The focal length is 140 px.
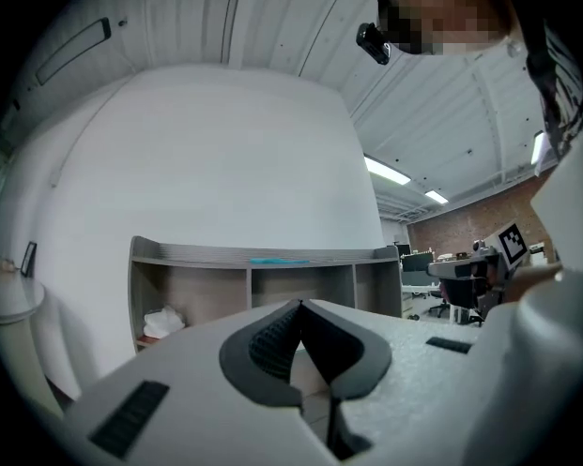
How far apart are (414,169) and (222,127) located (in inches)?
122.81

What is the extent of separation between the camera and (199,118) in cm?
50.1

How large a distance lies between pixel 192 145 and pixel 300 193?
50.0cm

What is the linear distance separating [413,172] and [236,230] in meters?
3.279

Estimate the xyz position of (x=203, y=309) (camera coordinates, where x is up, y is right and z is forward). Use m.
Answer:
(-0.236, -0.272, 0.365)

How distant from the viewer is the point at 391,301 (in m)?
0.481

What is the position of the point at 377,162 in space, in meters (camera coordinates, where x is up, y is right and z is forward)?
(0.879, 1.066, 1.478)

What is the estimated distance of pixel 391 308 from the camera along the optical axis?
1.572 feet

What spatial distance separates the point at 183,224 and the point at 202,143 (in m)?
0.354

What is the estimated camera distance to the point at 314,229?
0.541 m

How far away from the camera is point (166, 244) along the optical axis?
0.368 m

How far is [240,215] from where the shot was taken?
46.8 cm

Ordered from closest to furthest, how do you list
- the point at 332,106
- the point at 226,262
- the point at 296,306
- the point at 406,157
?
the point at 296,306
the point at 226,262
the point at 332,106
the point at 406,157

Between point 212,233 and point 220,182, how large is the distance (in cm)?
19.0

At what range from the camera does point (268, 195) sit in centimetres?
51.6

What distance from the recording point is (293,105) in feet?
2.330

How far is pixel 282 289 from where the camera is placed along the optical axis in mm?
462

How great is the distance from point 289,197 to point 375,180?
107.54 inches

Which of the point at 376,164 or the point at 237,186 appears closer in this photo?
the point at 237,186

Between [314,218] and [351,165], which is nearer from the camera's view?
[314,218]

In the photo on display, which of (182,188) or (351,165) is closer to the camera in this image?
(182,188)

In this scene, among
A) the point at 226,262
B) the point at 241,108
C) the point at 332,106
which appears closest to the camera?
the point at 226,262

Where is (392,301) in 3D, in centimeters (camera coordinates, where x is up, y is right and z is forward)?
(-28.8, 42.1, 47.7)
